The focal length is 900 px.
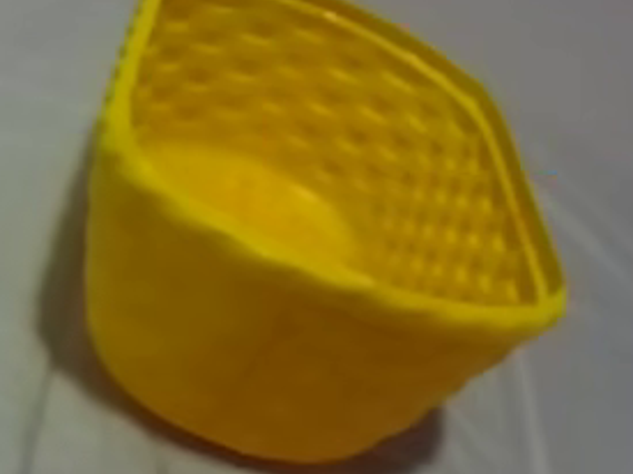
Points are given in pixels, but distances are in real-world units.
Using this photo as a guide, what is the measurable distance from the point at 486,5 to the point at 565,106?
0.111m

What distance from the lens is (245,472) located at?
0.334 m

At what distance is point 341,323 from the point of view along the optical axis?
0.277 metres

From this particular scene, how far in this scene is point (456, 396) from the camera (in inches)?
16.51

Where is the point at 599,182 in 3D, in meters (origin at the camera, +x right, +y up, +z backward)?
(0.226, 0.045, -0.688)

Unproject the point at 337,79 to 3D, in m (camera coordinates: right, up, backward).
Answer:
(0.011, 0.081, -0.456)

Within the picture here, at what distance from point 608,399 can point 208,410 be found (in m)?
0.259

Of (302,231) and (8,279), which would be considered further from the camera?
(302,231)

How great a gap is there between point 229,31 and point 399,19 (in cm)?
26.2

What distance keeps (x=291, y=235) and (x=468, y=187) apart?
3.73 inches

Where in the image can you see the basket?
[311, 245]

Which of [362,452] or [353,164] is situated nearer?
[362,452]

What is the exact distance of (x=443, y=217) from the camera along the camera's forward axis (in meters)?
0.424

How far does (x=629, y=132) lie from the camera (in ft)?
2.365

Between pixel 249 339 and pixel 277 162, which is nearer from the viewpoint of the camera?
pixel 249 339

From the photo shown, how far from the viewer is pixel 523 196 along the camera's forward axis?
14.95 inches

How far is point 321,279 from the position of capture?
266 millimetres

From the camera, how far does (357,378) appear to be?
0.297m
